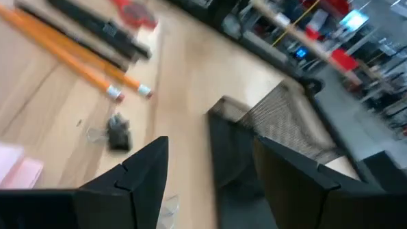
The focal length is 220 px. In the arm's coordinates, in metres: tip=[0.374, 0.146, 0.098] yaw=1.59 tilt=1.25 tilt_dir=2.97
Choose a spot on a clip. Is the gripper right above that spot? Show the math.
Clip: at (117, 135)
Spot straight below the gripper: (130, 221)
Gap right in the image ~ -0.032 m
Gap up in the image ~ 0.068 m
Image right, in the arm's axes = (cos(yaw), sin(yaw)) = (cos(1.59), sin(1.59)) = (-0.019, 1.000)
Image up, in the arm's axes = (-sin(yaw), cos(yaw)) = (-1.000, -0.019)
Move = gap right * image right + gap up * image up = -0.032 * (-0.019, 1.000) + 0.068 * (-1.000, -0.019) = (-0.067, -0.033) m
Target = tip + move = (0.374, 0.146) + (-0.067, -0.033) = (0.307, 0.113) m
Length of the move = sqrt((-0.067)**2 + (-0.033)**2) = 0.075 m
Lined up (within 0.02 m)? 0.075 >= 0.02, so no
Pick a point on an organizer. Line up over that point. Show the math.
Organizer: at (269, 125)
Spot straight below the gripper: (130, 221)
Gap right in the image ~ 0.162 m
Gap up in the image ~ 0.145 m
Image right, in the arm's axes = (cos(yaw), sin(yaw)) = (cos(1.59), sin(1.59)) = (-0.019, 1.000)
Image up, in the arm's axes = (-sin(yaw), cos(yaw)) = (-1.000, -0.019)
Move = gap right * image right + gap up * image up = 0.162 * (-0.019, 1.000) + 0.145 * (-1.000, -0.019) = (-0.148, 0.159) m
Target = tip + move = (0.374, 0.146) + (-0.148, 0.159) = (0.226, 0.305) m
Length of the move = sqrt((-0.148)**2 + 0.159**2) = 0.217 m
Already lined up (within 0.02 m)? 0.217 >= 0.02, so no
